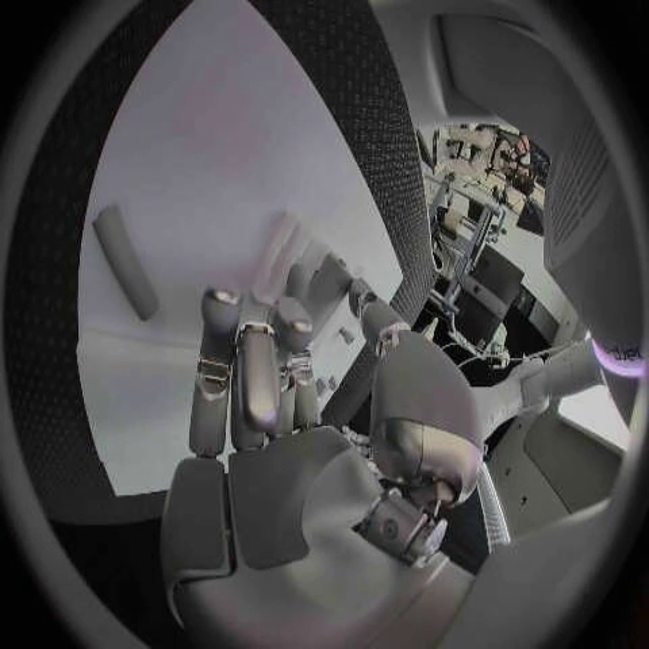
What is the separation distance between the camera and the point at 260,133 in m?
0.078

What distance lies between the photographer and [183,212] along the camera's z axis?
0.074 m

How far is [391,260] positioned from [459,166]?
8.134ft

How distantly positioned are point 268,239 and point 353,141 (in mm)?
95

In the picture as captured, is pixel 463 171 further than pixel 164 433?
Yes

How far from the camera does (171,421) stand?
122 millimetres

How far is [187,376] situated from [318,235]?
0.457 feet

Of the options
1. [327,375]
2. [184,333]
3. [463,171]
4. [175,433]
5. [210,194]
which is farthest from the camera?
[463,171]

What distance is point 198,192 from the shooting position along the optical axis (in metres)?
0.074

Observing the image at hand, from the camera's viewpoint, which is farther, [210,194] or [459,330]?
[459,330]

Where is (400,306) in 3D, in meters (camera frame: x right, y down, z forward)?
(0.189, -0.032, 0.399)

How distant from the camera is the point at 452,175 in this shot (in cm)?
162.4

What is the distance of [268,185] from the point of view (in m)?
0.098

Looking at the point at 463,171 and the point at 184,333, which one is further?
the point at 463,171

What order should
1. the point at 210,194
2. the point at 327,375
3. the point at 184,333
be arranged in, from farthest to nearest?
the point at 327,375 > the point at 184,333 > the point at 210,194

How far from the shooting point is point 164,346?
97mm

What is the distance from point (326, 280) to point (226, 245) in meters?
0.077

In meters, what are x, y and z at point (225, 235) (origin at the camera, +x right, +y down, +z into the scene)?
(-0.057, -0.042, 0.096)

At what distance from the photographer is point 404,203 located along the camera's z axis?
0.696 ft

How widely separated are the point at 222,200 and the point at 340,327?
0.182 meters

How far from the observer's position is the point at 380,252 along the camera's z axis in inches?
8.73

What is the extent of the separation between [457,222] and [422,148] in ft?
2.069

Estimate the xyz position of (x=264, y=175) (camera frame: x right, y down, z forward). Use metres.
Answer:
(-0.033, -0.071, 0.093)
